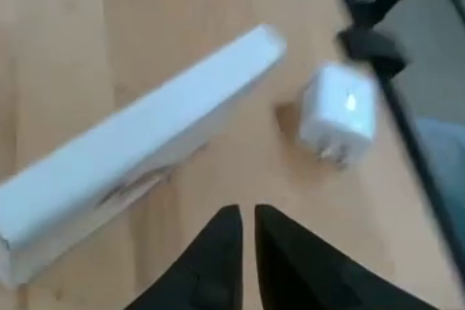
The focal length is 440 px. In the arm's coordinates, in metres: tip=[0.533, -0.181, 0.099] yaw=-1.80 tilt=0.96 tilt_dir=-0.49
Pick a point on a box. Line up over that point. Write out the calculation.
Box: at (131, 135)
Spot straight below the gripper: (147, 301)
Gap right in the image ≈ -0.028 m
Gap up in the image ≈ 0.029 m
Image right, in the arm's axes = (cos(yaw), sin(yaw)) = (cos(-1.80), sin(-1.80)) = (-0.227, -0.974)
Image up, in the arm's axes = (-sin(yaw), cos(yaw)) = (0.974, -0.227)
Move = gap right × image right + gap up × image up = -0.028 × (-0.227, -0.974) + 0.029 × (0.974, -0.227) = (0.035, 0.021) m
New position = tip + move = (0.533, -0.181) + (0.035, 0.021) = (0.568, -0.160) m
Length of the move = √(0.035² + 0.021²) = 0.041 m
Lined up before the move (within 0.02 m)? 0.041 ≥ 0.02, so no
